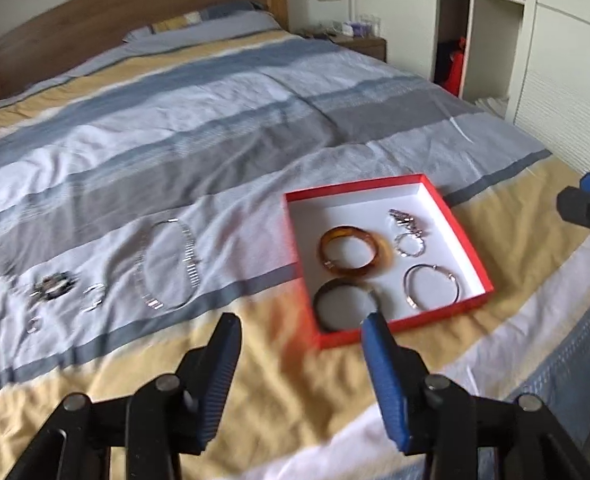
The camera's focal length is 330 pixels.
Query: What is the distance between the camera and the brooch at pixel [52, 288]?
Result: About 14.7 in.
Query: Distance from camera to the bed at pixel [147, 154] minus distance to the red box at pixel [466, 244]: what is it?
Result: Roughly 9.8 in.
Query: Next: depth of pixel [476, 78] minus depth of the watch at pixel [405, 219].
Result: By about 37.0 in.
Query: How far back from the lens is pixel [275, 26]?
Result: Around 54.1 in.
